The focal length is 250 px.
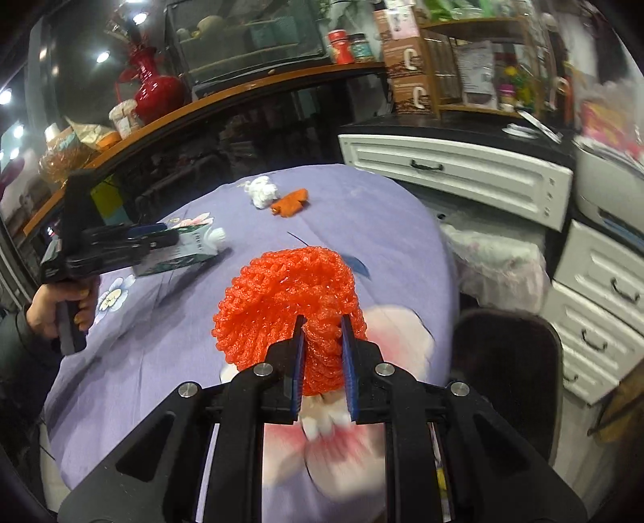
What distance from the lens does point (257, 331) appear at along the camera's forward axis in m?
0.130

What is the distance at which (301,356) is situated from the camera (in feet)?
0.292

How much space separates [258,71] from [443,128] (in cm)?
65.0

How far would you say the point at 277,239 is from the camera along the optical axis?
1.064ft

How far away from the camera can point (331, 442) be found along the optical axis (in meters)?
0.119

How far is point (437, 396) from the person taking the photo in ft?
0.218

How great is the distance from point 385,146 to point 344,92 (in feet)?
2.589

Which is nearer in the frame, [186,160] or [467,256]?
[467,256]

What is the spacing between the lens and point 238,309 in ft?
0.418

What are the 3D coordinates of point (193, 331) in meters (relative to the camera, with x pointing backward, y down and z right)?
(-0.223, 0.073, -0.133)

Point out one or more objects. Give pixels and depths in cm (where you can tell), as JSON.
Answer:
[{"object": "orange foam net", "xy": [290, 290]}, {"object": "curved wooden counter", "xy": [239, 89], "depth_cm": 60.7}, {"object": "pale plastic bag", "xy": [499, 262], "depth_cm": 51.9}]

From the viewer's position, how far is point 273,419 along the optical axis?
6.2cm

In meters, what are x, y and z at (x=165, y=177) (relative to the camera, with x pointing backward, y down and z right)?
(-1.426, -0.589, -1.110)

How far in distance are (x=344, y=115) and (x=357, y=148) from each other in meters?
0.663

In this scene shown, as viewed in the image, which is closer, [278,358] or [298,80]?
[278,358]

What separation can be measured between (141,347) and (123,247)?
0.397 ft

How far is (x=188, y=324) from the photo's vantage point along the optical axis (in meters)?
0.232

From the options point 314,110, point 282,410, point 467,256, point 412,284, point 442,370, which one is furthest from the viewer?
point 314,110
